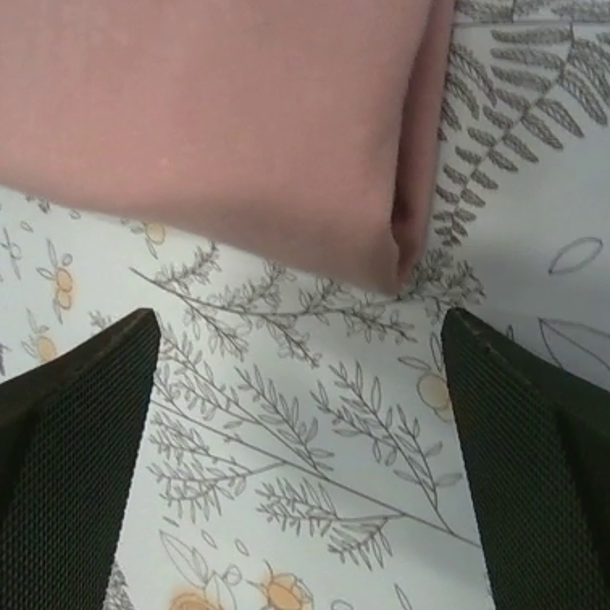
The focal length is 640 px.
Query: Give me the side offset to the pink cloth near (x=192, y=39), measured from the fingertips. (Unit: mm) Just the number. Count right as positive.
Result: -29
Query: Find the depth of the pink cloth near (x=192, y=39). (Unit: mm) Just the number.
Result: 169
